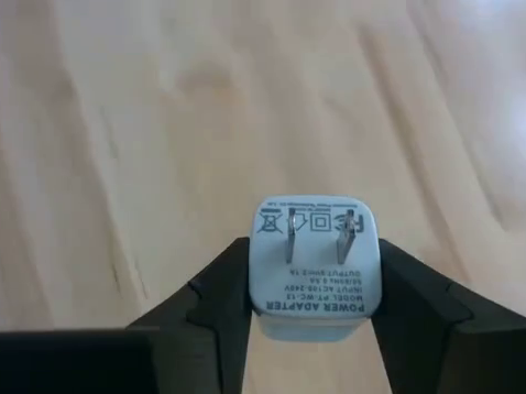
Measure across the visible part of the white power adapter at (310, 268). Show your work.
Real size ≈ 3.2 cm
Edge pixels: (249, 268), (380, 268)
Size in the image = 380 - 249 = 131 px
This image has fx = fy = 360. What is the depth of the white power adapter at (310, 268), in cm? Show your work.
Distance = focal length × real size / size in the image = 360 × 3.2 / 131 = 8.8 cm
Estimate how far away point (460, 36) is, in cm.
23.6
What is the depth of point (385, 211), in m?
0.217
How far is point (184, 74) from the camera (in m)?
0.211
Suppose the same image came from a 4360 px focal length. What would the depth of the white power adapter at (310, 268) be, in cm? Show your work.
Distance = focal length × real size / size in the image = 4360 × 3.2 / 131 = 106.5 cm
